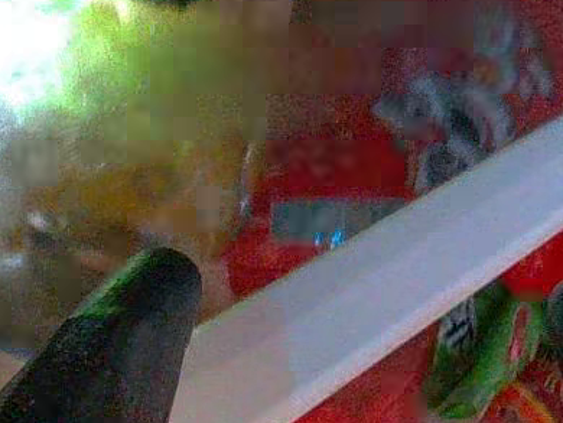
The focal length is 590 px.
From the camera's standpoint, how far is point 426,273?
139 millimetres

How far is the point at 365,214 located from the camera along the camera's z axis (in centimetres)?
22.4

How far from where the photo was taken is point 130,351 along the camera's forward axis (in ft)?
0.23

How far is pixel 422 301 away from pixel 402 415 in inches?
4.60

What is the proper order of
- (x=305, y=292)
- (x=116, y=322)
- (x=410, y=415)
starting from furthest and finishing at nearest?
(x=410, y=415) > (x=305, y=292) > (x=116, y=322)

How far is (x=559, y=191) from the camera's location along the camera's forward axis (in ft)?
0.52

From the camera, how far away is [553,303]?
0.10 meters

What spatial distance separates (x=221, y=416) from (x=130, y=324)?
0.05 meters

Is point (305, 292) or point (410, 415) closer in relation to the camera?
point (305, 292)

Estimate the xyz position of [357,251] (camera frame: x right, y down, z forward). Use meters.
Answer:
(0.019, 0.010, 0.144)

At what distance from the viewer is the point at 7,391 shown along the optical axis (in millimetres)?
65

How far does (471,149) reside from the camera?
0.24m

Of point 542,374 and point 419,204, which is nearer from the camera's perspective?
point 419,204

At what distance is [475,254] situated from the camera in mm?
143

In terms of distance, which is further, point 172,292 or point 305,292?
point 305,292

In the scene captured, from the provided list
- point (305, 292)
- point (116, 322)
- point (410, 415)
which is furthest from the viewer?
point (410, 415)

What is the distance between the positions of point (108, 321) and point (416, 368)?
18.3cm

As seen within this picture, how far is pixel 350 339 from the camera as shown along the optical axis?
0.416 ft

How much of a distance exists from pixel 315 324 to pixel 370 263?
2.2 centimetres

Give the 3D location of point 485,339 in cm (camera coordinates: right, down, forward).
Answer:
(8.7, 5.5, 24.1)

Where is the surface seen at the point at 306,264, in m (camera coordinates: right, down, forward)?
(0.006, 0.013, 0.143)

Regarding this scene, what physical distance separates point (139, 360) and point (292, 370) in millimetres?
54

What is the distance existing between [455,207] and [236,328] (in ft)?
0.22
